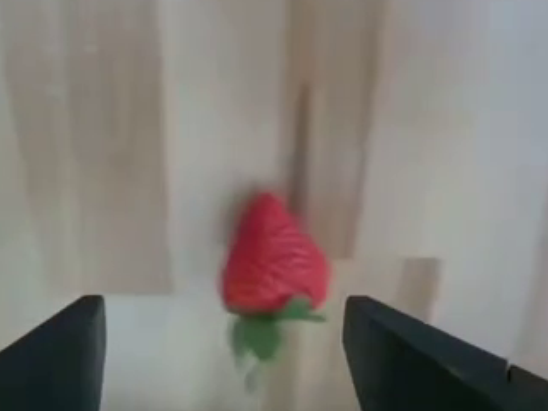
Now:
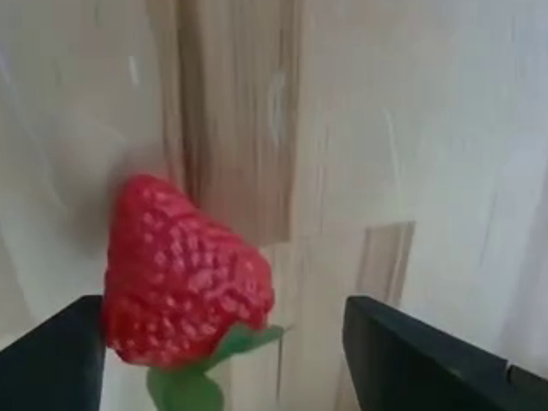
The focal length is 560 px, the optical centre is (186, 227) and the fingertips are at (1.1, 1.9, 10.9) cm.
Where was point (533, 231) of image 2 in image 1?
[532, 280]
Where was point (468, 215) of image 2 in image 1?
[481, 260]
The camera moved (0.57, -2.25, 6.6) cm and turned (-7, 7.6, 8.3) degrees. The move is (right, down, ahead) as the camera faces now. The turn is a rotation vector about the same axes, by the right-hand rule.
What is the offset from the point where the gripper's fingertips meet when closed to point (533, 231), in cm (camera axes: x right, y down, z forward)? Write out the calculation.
In image 1: (532, 280)
Lens distortion: small
With the camera's turn undone = (532, 280) rotated by (7, -7.6, -8.3) degrees = (436, 168)
Disparity in x = 436 - 533 = -97 px
Pixels from centre = 436 - 186 = 250 px
Depth = (focal length * move right - pixels from centre * move ahead) / disparity = (560 * 0.57 - 250 * 6.6) / (-97) = (319.2 - 1650) / (-97) = -1330.8 / (-97) = 13.7 cm
Right of the camera = (x - centre x) * depth / focal length = (533 - 186) * 13.7 / 560 = 8.5 cm
Down from the camera = (y - centre y) * depth / focal length = (231 - 227) * 13.7 / 560 = 0.1 cm
Offset = (right, down, depth) - fingertips = (8.5, 0.1, 13.7) - (1.1, 1.9, 10.9) = (7.4, -1.8, 2.8) cm
Between the fingers? no
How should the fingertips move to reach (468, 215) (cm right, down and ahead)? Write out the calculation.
In image 1: (481, 260)
Lens distortion: small
With the camera's turn undone = (481, 260) rotated by (7, -7.6, -8.3) degrees = (390, 156)
Disparity in x = 390 - 468 = -78 px
Pixels from centre = 390 - 186 = 204 px
Depth = (focal length * move right - pixels from centre * move ahead) / disparity = (560 * 0.57 - 204 * 6.6) / (-78) = (319.2 - 1346.4) / (-78) = -1027.2 / (-78) = 13.2 cm
Right of the camera = (x - centre x) * depth / focal length = (468 - 186) * 13.2 / 560 = 6.6 cm
Down from the camera = (y - centre y) * depth / focal length = (215 - 227) * 13.2 / 560 = -0.3 cm
Offset = (right, down, depth) - fingertips = (6.6, -0.3, 13.2) - (1.1, 1.9, 10.9) = (5.5, -2.2, 2.3) cm
Between the fingers? no
